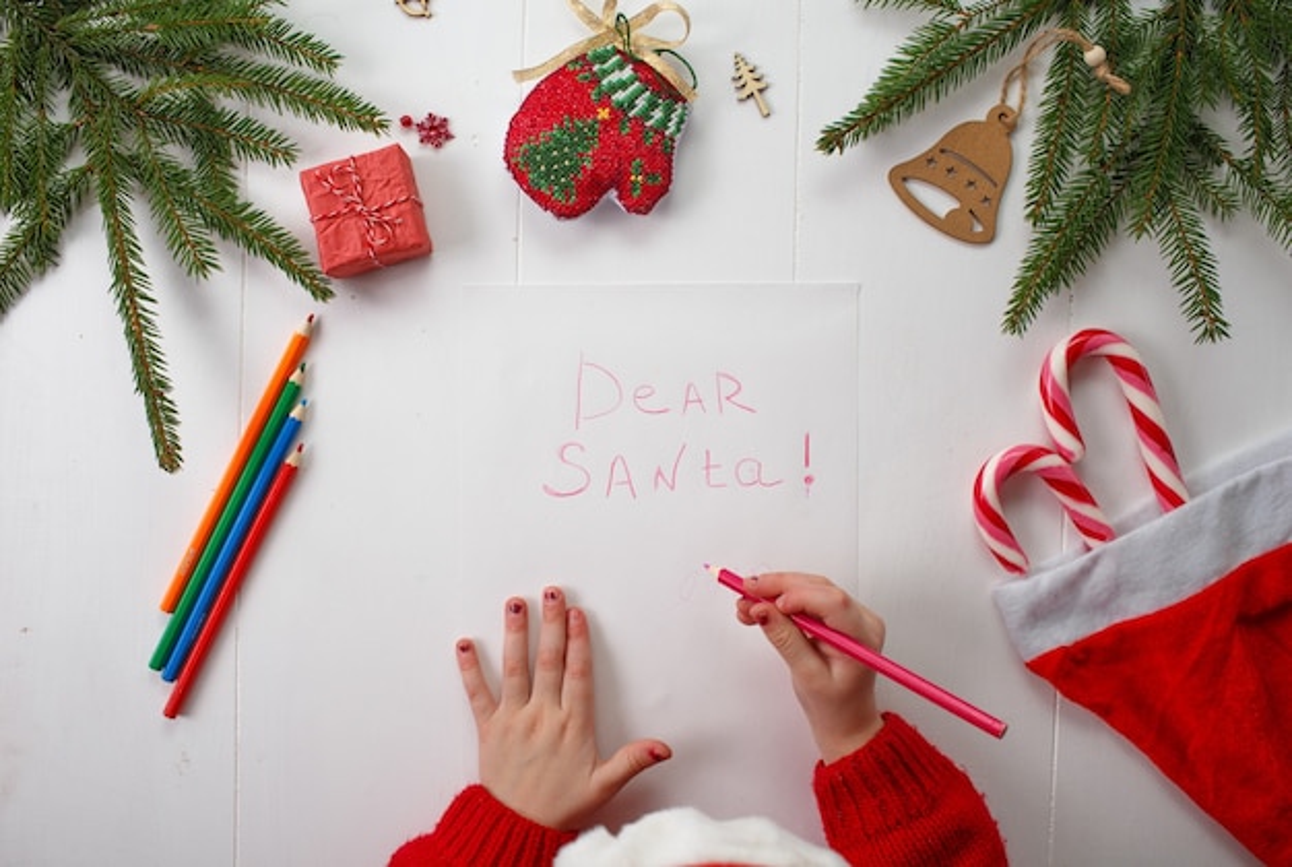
[request] Tell me the distance from the camera to the wooden bell ornament at <983, 153>.
[reply] Estimated at 26 inches.
[request] Can you tell how far the blue pencil at <234, 543> is from the camera?
[reply] The depth is 26 inches.
[request] Distance of the striped candy cane at <1134, 397> from the lens?
[reply] The depth is 25 inches.
[request] How far into the scene is the orange pencil at <238, 461>, counting from the camera?
[reply] Approximately 26 inches.
